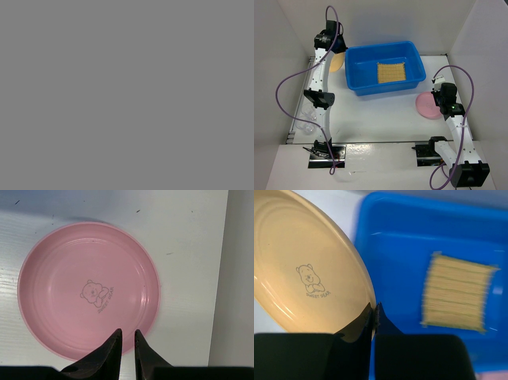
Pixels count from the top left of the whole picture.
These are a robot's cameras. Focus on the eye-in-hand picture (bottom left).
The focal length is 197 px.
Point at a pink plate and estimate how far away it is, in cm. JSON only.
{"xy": [89, 290], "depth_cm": 29.5}
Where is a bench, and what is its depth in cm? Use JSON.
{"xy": [181, 240], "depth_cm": 34.7}
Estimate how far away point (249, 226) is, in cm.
35.2
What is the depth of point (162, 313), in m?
0.340
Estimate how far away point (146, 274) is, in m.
0.319
